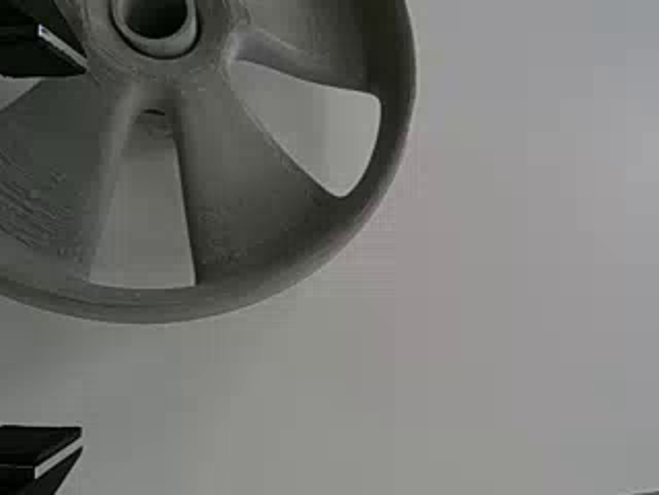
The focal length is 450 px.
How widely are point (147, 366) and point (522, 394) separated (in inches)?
10.60

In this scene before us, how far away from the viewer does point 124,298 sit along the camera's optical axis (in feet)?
0.630

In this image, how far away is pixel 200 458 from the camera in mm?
280

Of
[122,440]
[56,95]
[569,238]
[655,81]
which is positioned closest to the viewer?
[56,95]

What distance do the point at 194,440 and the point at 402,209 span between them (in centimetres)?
21.7

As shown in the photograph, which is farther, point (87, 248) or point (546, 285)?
point (546, 285)

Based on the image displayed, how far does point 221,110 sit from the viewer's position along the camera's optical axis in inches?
8.83

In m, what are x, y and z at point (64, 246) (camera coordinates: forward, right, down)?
(0.202, -0.124, 0.000)

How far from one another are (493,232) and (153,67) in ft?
0.878

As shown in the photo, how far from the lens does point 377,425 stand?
309mm

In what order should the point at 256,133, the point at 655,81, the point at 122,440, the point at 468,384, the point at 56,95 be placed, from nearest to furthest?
1. the point at 56,95
2. the point at 256,133
3. the point at 122,440
4. the point at 468,384
5. the point at 655,81

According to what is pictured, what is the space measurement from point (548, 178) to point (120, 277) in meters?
0.339

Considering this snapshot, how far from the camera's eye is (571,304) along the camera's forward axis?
0.358 metres

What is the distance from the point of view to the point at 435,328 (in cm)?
33.0

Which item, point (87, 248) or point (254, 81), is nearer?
point (87, 248)

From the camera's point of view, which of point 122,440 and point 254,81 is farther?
point 254,81

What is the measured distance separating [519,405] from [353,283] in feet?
0.507

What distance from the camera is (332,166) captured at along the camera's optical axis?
1.094 ft

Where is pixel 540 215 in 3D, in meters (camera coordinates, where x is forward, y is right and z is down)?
(0.366, 0.170, -0.026)

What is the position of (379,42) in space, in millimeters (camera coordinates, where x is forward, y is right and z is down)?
(273, 30, -125)

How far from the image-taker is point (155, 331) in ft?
0.942

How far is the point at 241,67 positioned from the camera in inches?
13.03

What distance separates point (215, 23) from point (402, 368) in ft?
0.811
